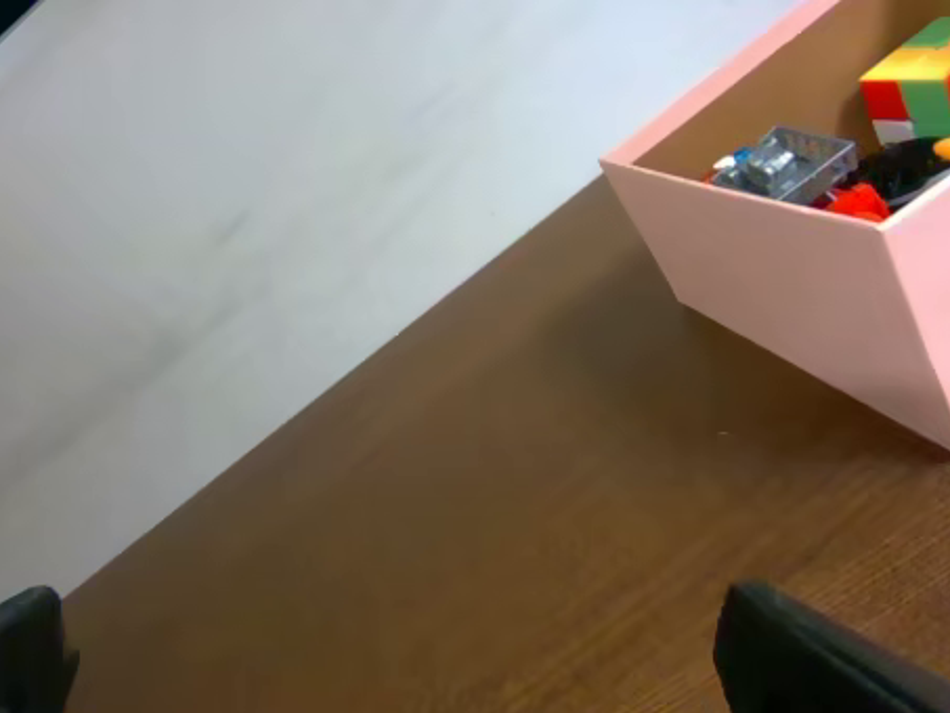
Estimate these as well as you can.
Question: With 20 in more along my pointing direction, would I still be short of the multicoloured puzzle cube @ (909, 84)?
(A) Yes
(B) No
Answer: B

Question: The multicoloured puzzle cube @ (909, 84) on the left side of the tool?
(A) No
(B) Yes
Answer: A

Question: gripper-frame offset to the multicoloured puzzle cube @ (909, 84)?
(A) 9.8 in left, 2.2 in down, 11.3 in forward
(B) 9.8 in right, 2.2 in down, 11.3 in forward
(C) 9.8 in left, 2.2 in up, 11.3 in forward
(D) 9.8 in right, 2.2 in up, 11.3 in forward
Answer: D

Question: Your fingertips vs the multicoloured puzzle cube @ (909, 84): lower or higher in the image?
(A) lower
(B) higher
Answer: A

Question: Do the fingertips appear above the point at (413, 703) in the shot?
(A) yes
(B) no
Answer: A

